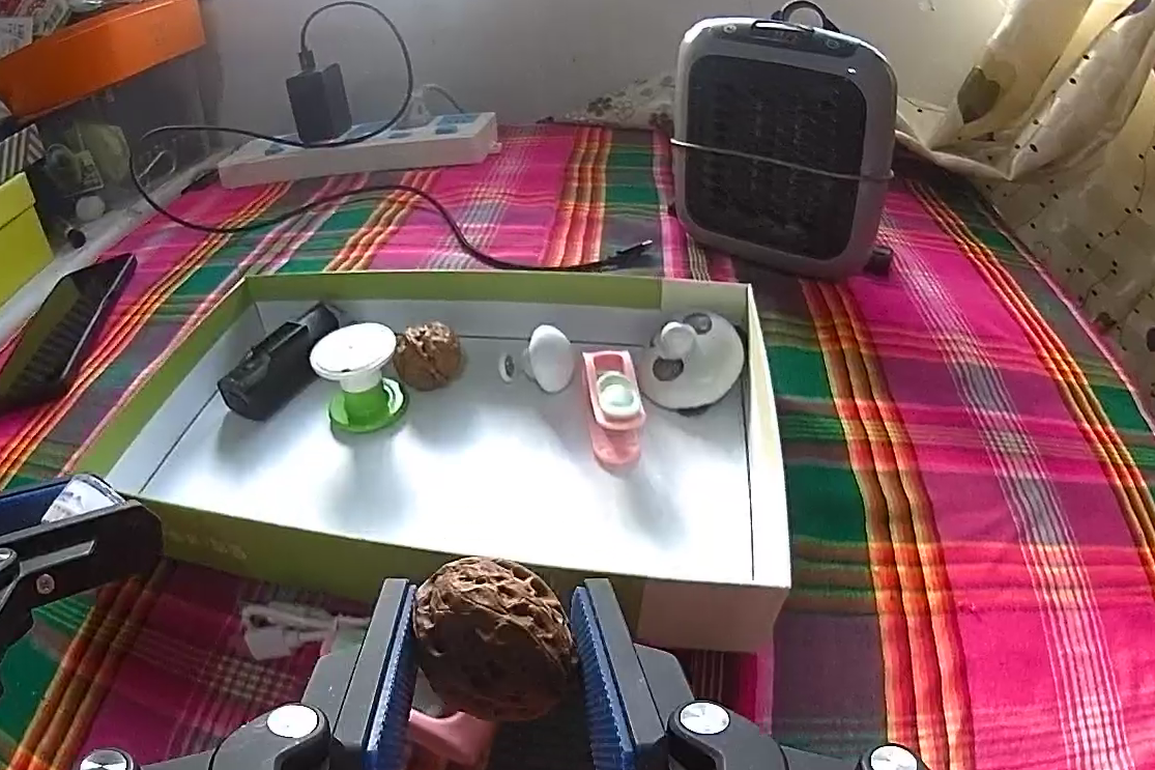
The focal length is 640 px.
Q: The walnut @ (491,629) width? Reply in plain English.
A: Probably around 2.6 centimeters.
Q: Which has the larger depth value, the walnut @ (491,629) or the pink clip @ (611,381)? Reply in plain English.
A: the pink clip
